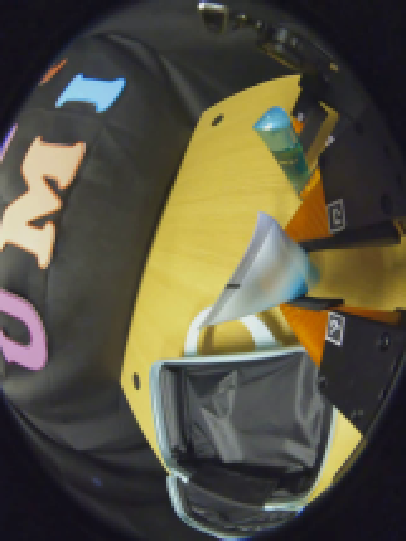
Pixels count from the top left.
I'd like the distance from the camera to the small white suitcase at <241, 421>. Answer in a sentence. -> The distance from the camera to the small white suitcase at <241, 421> comes out to 194 millimeters.
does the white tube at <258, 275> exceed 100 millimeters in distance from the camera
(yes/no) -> no
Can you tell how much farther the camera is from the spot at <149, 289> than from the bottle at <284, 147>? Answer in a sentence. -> The camera's distance to the spot at <149, 289> is greater than its distance to the bottle at <284, 147> by 373 millimeters.
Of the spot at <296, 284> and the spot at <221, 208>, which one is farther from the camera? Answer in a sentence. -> Of the pair the spot at <221, 208> and the spot at <296, 284>, the one farther out is the spot at <221, 208>.
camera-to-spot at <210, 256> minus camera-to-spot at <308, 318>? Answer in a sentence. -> The spot at <210, 256> is farther from the camera than the spot at <308, 318> by 249 millimeters.
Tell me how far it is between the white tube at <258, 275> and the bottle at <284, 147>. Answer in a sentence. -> distance from the white tube at <258, 275> to the bottle at <284, 147> is roughly 133 millimeters
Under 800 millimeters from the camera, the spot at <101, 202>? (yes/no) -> yes
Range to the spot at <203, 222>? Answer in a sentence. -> Looking through the camera, the spot at <203, 222> is about 376 millimeters away.
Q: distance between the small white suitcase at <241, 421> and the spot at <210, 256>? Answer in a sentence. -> Between the small white suitcase at <241, 421> and the spot at <210, 256>, the distance is 282 millimeters.
